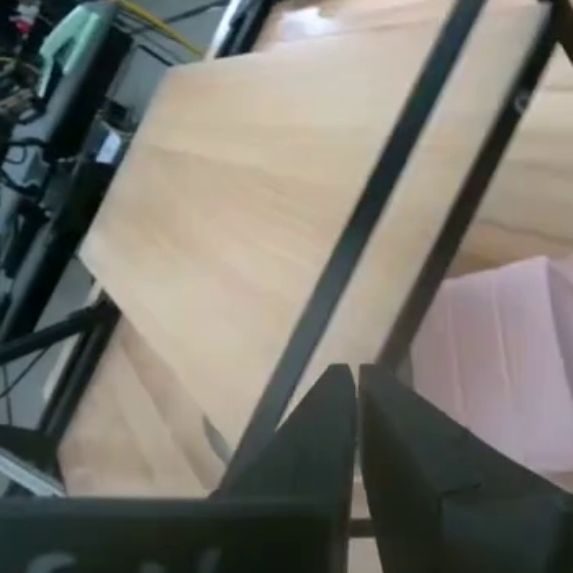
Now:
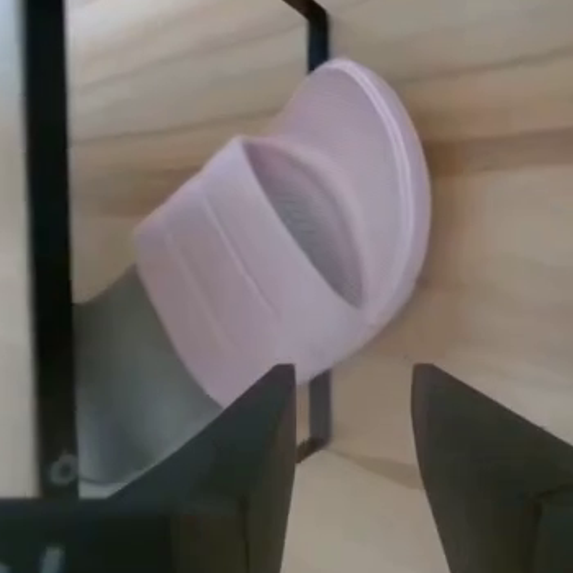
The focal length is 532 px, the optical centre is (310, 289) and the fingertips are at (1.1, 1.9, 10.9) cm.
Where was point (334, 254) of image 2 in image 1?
out of view
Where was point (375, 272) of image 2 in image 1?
out of view
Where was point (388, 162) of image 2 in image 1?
out of view
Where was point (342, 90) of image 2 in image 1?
out of view
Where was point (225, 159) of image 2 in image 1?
[525, 269]
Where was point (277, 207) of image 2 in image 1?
[556, 328]
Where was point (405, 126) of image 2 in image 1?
out of view
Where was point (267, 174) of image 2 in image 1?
[557, 299]
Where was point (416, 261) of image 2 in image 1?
out of view
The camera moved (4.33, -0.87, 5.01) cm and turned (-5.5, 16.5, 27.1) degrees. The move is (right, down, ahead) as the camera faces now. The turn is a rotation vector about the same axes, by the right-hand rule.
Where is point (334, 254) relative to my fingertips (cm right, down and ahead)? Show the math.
In image 1: out of view, so can't triangulate
Depth by eye: about 20.6 cm
Right of the camera = (x - centre x) * depth / focal length = (334 - 310) * 20.6 / 532 = 0.9 cm
Down from the camera = (y - centre y) * depth / focal length = (254 - 289) * 20.6 / 532 = -1.4 cm
Offset = (right, down, depth) - fingertips = (0.9, -1.4, 20.6) - (1.1, 1.9, 10.9) = (-0.2, -3.3, 9.7) cm
Between the fingers? no
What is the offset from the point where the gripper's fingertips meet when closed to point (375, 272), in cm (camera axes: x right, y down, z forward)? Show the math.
In image 1: out of view, so can't triangulate
Depth by eye: about 20.2 cm
Right of the camera = (x - centre x) * depth / focal length = (375 - 310) * 20.2 / 532 = 2.5 cm
Down from the camera = (y - centre y) * depth / focal length = (272 - 289) * 20.2 / 532 = -0.6 cm
Offset = (right, down, depth) - fingertips = (2.5, -0.6, 20.2) - (1.1, 1.9, 10.9) = (1.4, -2.5, 9.3) cm
Between the fingers? no
